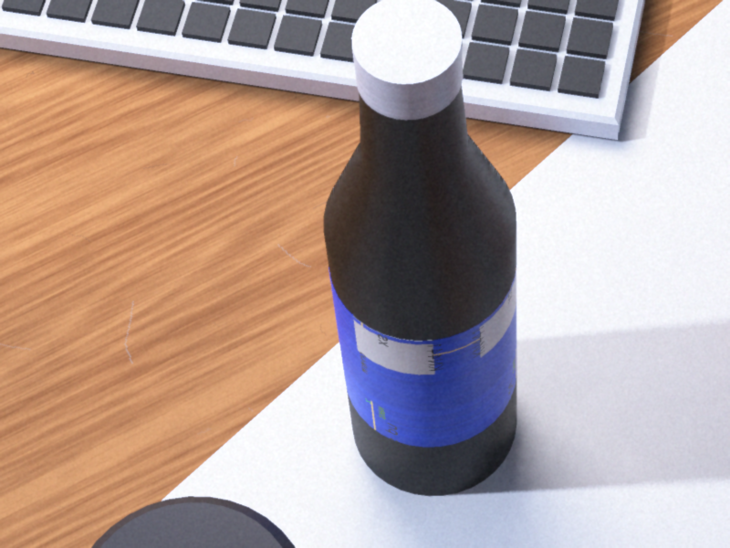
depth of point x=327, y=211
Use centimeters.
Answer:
66.9
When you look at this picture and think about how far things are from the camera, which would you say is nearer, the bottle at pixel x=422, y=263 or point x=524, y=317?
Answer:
bottle at pixel x=422, y=263
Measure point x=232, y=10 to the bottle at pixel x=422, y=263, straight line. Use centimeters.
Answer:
26.0
